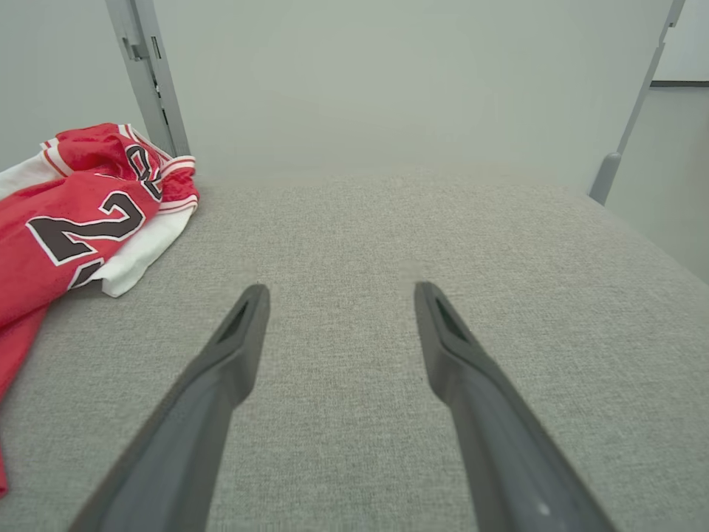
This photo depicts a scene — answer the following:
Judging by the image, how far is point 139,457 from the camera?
5.6 centimetres

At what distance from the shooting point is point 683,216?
1278mm

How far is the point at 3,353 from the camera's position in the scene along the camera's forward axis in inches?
7.56

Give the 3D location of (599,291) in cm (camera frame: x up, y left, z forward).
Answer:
(-1.8, -17.5, 27.4)

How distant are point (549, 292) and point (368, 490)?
0.612 feet

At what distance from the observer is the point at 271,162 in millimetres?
777

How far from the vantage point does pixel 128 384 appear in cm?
19.6

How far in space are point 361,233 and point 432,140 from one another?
21.83 inches

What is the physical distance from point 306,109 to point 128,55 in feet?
1.113

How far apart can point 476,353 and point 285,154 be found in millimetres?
755

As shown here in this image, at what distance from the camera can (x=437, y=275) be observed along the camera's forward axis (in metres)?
0.277

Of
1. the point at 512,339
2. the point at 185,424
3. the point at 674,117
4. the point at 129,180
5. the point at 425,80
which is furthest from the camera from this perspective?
the point at 674,117

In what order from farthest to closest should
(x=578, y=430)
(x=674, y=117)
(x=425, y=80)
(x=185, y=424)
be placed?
(x=674, y=117), (x=425, y=80), (x=578, y=430), (x=185, y=424)

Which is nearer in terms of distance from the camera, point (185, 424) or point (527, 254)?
point (185, 424)

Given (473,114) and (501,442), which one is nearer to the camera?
(501,442)

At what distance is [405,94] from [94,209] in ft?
2.066

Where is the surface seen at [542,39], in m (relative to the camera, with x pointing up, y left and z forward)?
(0.430, -0.356, 0.706)

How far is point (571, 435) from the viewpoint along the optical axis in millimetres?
189

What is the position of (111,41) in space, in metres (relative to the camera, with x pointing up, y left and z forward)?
(0.405, 0.436, 0.610)

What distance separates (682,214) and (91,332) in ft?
5.540

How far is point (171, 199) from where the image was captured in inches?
13.02

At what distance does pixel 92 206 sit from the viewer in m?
0.268
